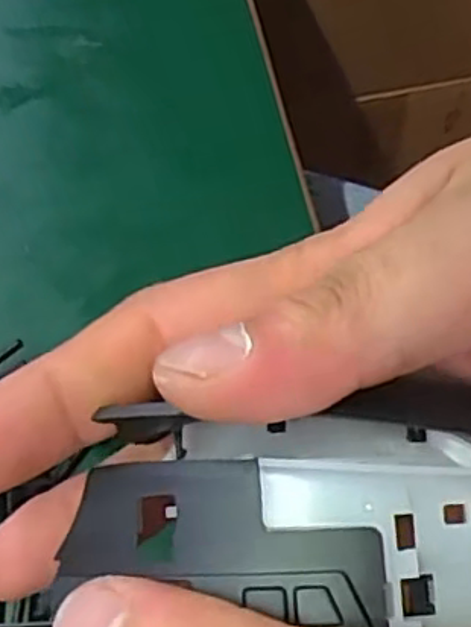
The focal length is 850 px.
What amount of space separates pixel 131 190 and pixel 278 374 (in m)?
0.20

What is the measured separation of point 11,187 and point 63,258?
0.129 feet

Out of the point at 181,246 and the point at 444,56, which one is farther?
the point at 444,56

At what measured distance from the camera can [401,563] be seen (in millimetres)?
145

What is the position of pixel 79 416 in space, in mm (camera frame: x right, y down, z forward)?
(-30, 20, 165)

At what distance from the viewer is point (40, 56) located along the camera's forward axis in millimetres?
364

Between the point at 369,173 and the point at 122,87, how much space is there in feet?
1.64

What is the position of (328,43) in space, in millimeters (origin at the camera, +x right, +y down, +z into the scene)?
(77, -217, 720)

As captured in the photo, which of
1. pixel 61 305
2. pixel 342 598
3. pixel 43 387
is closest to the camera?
pixel 342 598

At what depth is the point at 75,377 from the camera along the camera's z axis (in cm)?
16.4

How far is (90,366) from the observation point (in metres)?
0.17

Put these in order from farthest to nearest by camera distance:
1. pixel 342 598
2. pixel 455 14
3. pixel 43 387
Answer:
1. pixel 455 14
2. pixel 43 387
3. pixel 342 598

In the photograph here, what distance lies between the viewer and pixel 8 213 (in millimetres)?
324

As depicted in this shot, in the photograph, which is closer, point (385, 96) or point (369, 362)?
point (369, 362)

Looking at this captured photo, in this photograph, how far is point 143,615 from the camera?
14.0 centimetres

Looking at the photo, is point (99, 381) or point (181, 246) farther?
point (181, 246)

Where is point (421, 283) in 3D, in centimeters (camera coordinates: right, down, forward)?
(3.2, -0.5, 14.8)

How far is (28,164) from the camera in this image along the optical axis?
1.103 ft

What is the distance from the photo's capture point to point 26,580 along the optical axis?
186 mm

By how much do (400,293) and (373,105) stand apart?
0.67m

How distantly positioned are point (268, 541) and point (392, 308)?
0.153 ft

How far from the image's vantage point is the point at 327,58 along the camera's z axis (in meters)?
0.73

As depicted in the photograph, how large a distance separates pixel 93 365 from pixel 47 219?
6.62 inches
